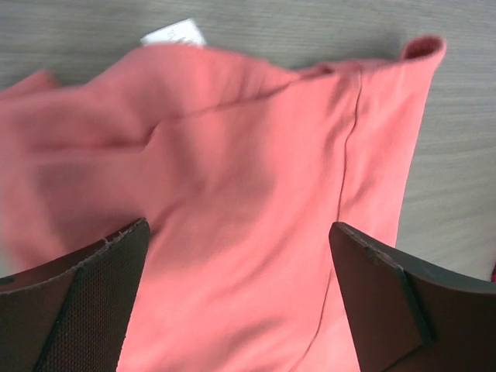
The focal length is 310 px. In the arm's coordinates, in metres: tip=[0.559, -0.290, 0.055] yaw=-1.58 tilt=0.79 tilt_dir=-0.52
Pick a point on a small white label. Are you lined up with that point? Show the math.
Small white label: pixel (174, 32)
Going straight down, the gripper lands at: (222, 211)
Gap right in the image ~ -0.024 m
Gap up in the image ~ 0.090 m
Image right, in the arm's axes = (cos(yaw), sin(yaw)) = (cos(-1.58), sin(-1.58)) = (-0.009, -1.000)
Image up, in the arm's axes = (-sin(yaw), cos(yaw)) = (1.000, -0.009)
Move = gap right * image right + gap up * image up = -0.024 * (-0.009, -1.000) + 0.090 * (1.000, -0.009) = (0.090, 0.023) m
New position = tip + move = (0.559, -0.290) + (0.090, 0.023) = (0.649, -0.267) m
Distance to move = sqrt(0.090**2 + 0.023**2) = 0.093 m
Lined up (within 0.02 m)? 0.093 >= 0.02, so no
